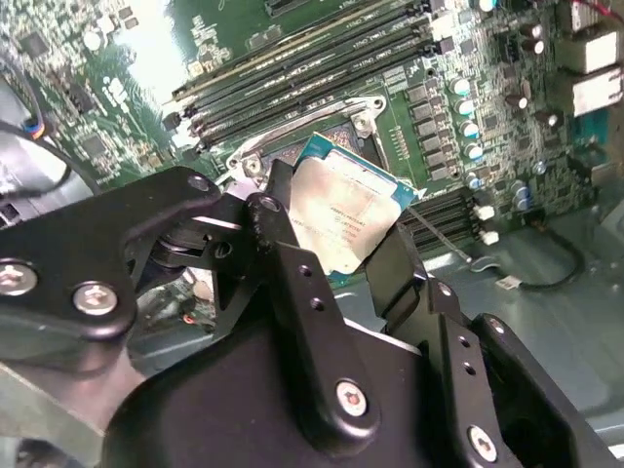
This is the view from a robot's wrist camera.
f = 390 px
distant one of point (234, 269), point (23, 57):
point (23, 57)
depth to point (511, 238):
10.5 inches
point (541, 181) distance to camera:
9.8 inches
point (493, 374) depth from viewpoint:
4.2 inches
